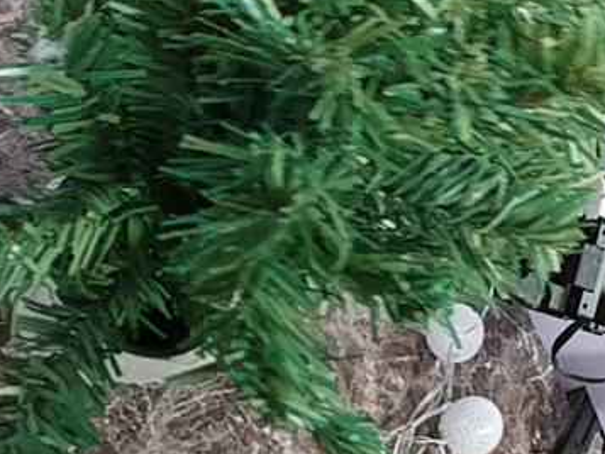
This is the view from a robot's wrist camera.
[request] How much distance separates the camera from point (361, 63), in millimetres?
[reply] 111 millimetres
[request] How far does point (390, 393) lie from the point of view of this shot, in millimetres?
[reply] 428 millimetres
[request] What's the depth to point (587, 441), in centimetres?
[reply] 64.4 centimetres
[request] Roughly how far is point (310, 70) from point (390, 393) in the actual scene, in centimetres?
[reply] 35.8 centimetres
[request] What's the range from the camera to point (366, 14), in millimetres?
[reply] 107 millimetres
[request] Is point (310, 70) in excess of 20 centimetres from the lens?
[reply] No
